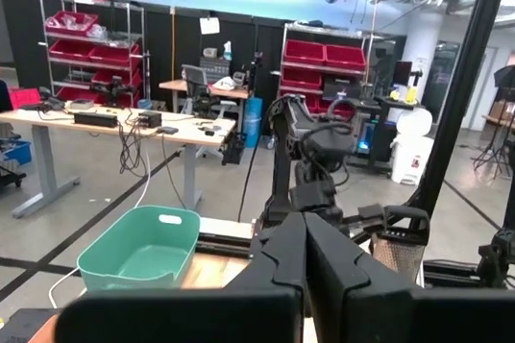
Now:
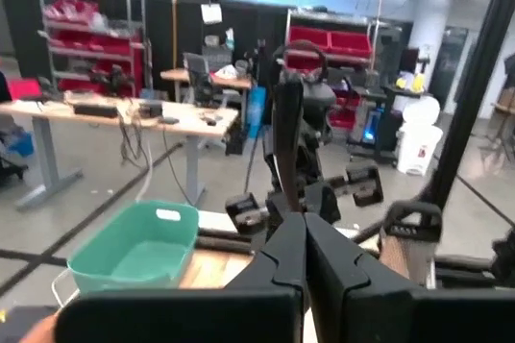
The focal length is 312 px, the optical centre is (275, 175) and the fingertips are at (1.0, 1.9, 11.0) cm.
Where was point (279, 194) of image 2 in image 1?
[277, 198]
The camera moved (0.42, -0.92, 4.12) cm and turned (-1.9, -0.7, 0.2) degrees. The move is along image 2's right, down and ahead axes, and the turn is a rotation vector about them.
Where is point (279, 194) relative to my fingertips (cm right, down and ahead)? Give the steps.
Same point in image 1: (277, 198)
Lens distortion: small
Without the rotation = (277, 198) rotated by (1.9, 0.7, -0.2) degrees = (281, 188)
Disparity in y = 188 - 194 = -6 px, too small to triangulate
Depth by eye ≈ 35.1 cm
Right of the camera = (x - centre x) × depth / focal length = (279 - 275) × 35.1 / 312 = 0.5 cm
Down from the camera = (y - centre y) × depth / focal length = (194 - 175) × 35.1 / 312 = 2.1 cm
Offset = (right, down, depth) - fingertips = (0.5, 2.1, 35.1) - (1.0, 1.9, 11.0) = (-0.5, 0.2, 24.1) cm
Would the fingertips close on that exact spot? no
